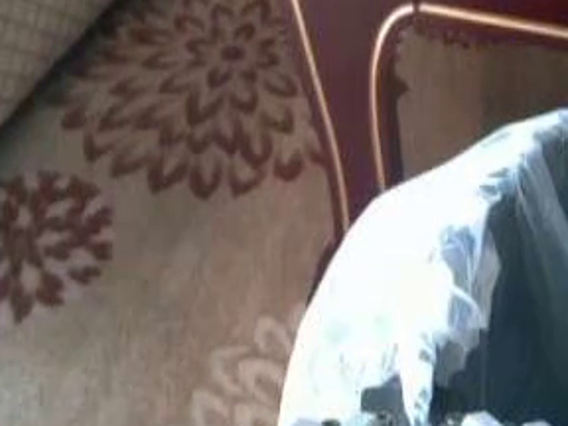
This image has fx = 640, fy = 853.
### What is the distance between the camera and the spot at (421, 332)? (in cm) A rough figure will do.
It's about 19 centimeters away.

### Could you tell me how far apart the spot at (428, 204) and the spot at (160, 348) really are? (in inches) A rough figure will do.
They're about 23 inches apart.

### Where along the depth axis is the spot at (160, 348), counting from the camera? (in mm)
Its depth is about 744 millimeters.

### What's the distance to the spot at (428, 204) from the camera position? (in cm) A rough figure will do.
It's 21 centimeters away.

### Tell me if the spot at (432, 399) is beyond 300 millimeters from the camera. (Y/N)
N

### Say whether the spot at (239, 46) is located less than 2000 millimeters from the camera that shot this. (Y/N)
Y

